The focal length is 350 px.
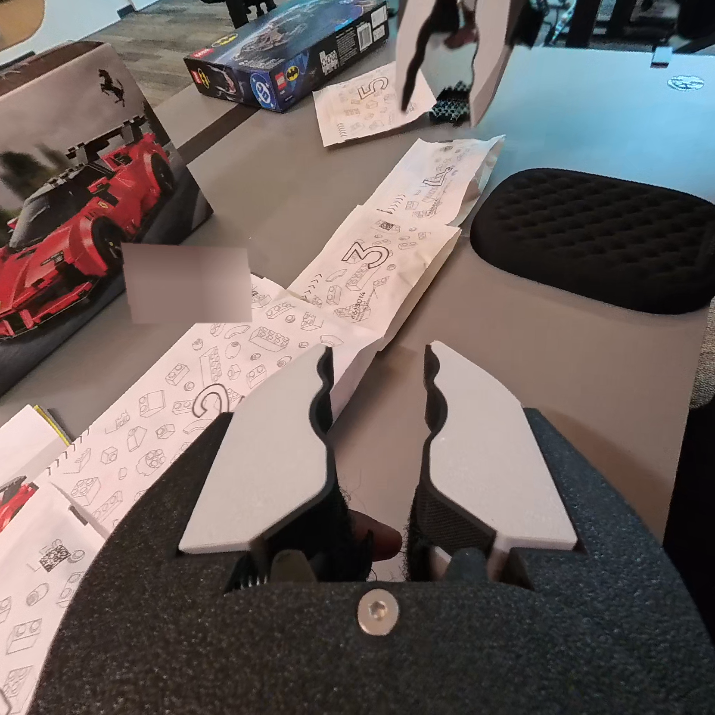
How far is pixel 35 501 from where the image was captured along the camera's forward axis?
0.714ft

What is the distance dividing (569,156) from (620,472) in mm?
321

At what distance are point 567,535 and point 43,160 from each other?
38.0 centimetres

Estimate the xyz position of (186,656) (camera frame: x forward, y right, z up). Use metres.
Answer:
(0.046, -0.022, -0.040)

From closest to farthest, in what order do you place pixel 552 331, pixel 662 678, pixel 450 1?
pixel 662 678
pixel 552 331
pixel 450 1

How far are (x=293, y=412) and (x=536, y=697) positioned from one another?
0.237 feet

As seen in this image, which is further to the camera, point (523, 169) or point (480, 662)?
point (523, 169)

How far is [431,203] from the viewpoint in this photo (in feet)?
1.10

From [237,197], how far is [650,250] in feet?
1.30

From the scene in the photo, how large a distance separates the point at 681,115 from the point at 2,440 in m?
0.68

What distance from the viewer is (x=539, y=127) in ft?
1.26

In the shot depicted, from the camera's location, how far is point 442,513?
0.07 m

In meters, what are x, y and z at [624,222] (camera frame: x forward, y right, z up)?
(0.261, 0.209, 0.105)

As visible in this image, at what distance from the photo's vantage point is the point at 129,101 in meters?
0.30

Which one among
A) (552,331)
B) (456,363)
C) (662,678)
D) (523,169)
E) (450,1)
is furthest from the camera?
(523,169)

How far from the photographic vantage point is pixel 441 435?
8.3 cm

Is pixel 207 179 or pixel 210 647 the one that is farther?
pixel 207 179

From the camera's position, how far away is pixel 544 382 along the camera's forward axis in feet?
0.73

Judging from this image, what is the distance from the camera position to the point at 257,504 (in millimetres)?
70

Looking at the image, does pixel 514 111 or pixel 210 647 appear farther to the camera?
pixel 514 111

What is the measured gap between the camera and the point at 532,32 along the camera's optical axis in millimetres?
284

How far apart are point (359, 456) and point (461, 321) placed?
126 millimetres

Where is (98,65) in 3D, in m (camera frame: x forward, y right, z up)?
(0.279, -0.189, 0.214)
